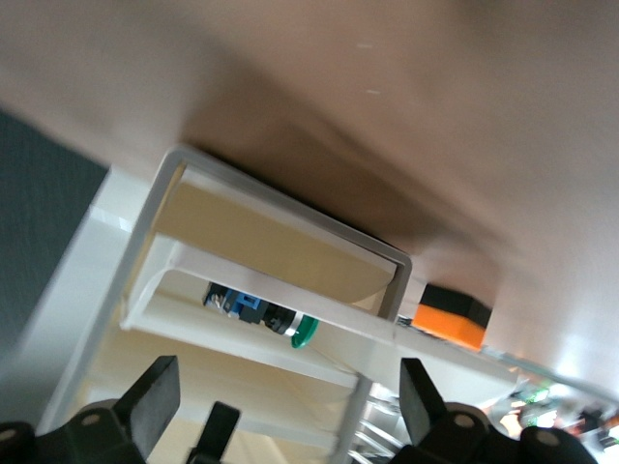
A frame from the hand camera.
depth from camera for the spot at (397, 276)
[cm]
~43.3 centimetres
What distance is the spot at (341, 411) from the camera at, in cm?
~41.5 centimetres
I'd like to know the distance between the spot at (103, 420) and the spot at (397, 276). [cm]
~36.3 centimetres
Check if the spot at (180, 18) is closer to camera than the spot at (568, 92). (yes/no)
no
